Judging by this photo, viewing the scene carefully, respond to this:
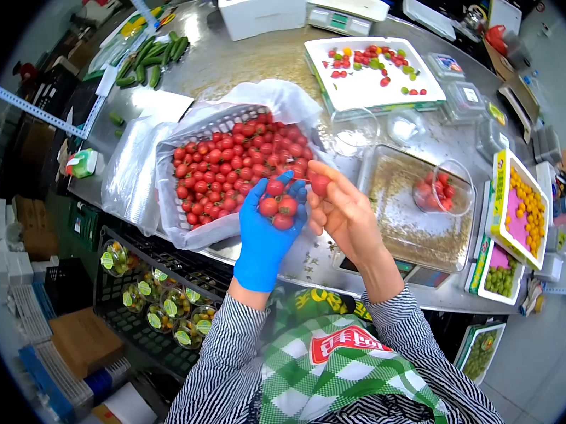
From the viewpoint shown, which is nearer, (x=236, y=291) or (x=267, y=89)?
(x=236, y=291)

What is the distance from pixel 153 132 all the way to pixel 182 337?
0.636 m

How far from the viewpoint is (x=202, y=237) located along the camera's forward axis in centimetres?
41.1

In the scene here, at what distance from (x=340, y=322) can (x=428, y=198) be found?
0.322 m

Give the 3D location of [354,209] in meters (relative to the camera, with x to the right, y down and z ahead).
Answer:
(0.081, -0.003, 0.238)

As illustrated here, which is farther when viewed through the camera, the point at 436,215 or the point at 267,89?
the point at 436,215

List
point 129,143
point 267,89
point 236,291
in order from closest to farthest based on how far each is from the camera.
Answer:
point 236,291, point 267,89, point 129,143

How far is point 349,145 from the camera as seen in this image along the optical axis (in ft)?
1.824

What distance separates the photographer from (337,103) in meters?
0.498

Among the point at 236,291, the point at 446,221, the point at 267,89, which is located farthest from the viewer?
the point at 446,221

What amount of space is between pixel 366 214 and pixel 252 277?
0.173 meters

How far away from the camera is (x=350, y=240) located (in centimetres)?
26.0

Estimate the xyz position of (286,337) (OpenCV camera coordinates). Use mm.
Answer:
(3, 172, 262)

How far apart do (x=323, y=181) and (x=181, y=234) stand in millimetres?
308

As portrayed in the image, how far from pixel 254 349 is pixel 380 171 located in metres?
0.431

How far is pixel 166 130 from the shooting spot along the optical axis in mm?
500

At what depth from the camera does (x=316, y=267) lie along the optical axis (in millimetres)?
531

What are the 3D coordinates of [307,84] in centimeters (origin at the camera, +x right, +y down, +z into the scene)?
(7.0, -39.3, 58.2)

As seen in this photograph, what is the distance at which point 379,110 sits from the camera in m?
0.525

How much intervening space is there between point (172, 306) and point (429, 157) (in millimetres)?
938

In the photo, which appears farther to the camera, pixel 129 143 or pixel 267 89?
pixel 129 143

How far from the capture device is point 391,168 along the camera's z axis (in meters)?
0.438

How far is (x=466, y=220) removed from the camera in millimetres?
412
